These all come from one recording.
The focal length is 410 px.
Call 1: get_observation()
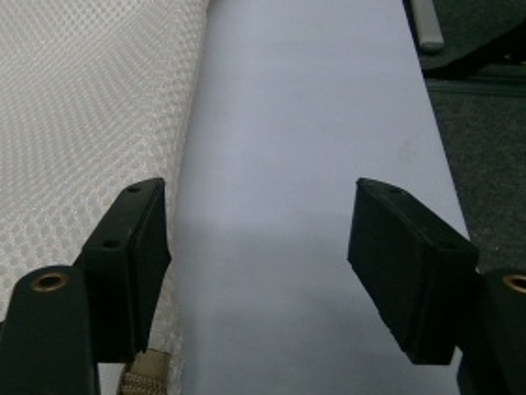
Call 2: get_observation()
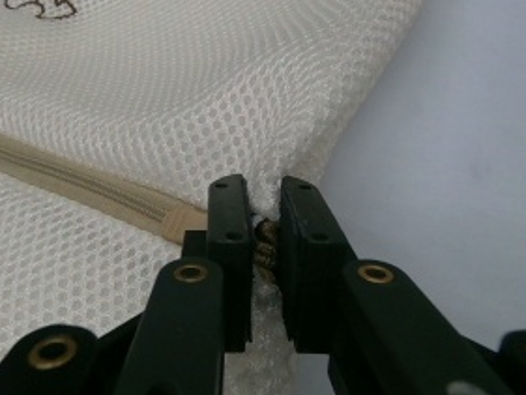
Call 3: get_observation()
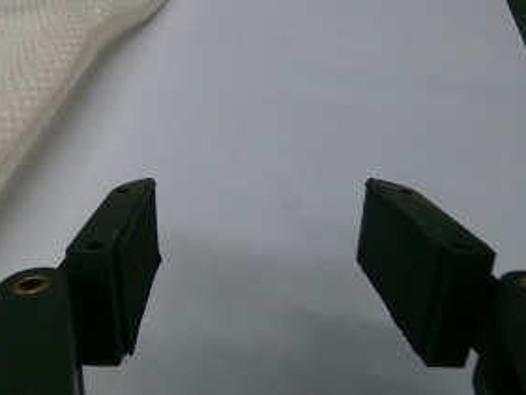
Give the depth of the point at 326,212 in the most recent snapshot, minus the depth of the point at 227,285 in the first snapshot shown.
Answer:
23 millimeters
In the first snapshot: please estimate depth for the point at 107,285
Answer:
67 millimeters
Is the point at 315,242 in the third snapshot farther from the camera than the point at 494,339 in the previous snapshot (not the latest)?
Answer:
yes
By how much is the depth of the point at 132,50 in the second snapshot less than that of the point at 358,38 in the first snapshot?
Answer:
27 millimeters
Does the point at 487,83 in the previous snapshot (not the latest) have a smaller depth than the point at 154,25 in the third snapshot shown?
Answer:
yes
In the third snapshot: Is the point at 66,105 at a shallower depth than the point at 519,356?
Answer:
no
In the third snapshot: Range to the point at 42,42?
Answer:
175 millimeters
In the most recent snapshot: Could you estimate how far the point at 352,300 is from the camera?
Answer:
128 millimeters
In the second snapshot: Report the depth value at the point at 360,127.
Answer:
156 millimeters
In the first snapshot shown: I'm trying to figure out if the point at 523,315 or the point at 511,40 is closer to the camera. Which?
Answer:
the point at 523,315
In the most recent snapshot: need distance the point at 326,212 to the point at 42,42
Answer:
147 millimeters
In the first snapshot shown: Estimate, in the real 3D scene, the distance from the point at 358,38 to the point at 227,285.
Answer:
144 millimeters
